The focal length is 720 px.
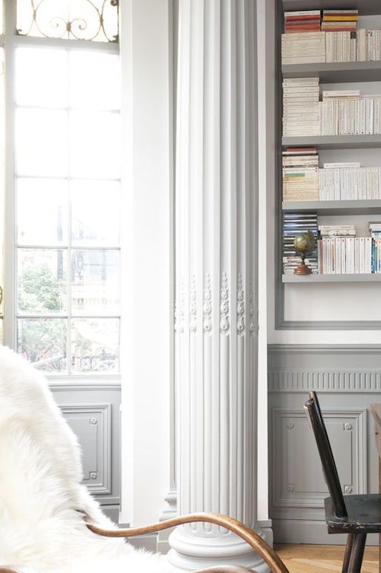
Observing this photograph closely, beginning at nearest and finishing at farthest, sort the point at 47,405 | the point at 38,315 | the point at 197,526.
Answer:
the point at 47,405 < the point at 197,526 < the point at 38,315

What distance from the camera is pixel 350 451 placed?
11.2 feet

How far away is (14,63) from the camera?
3.90 meters

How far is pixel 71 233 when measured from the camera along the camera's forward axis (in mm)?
3882

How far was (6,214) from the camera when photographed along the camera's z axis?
3.81m

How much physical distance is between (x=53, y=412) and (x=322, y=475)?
70.7 inches

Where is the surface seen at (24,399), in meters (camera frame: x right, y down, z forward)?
(-0.44, 0.30, 1.94)

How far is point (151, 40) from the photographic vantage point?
338 centimetres

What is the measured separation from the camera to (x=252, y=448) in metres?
2.53

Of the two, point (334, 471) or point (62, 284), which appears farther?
point (62, 284)

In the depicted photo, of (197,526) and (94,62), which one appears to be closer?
(197,526)

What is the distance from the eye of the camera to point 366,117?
341cm

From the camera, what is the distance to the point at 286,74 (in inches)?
138

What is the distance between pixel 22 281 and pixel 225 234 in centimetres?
163

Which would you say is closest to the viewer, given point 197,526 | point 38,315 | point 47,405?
point 47,405

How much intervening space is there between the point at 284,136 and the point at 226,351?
1.39 metres

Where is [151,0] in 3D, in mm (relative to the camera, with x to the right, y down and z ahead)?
(-179, -1344, 3404)

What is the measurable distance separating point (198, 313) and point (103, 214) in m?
1.55

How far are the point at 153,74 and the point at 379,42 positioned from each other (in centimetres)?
110

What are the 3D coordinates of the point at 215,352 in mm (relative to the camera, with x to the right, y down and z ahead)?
(89, 231, 2490)

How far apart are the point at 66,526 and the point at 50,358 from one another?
2.03 m

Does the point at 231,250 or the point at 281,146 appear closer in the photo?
the point at 231,250

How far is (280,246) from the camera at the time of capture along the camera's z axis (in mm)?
3532
